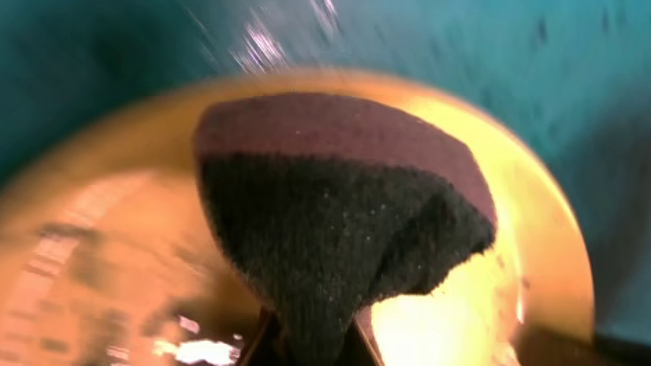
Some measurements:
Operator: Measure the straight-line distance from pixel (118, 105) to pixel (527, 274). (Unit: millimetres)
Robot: Around 134 mm, point to point.
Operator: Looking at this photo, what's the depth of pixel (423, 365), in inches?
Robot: About 6.1 in.
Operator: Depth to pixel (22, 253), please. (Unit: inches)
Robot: It's 4.4 in away.
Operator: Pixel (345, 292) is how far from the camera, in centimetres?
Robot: Maybe 6.9 cm.
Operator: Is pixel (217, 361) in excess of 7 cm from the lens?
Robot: Yes
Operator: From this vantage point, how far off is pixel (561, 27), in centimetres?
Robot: The camera is 13.3 cm from pixel (561, 27).
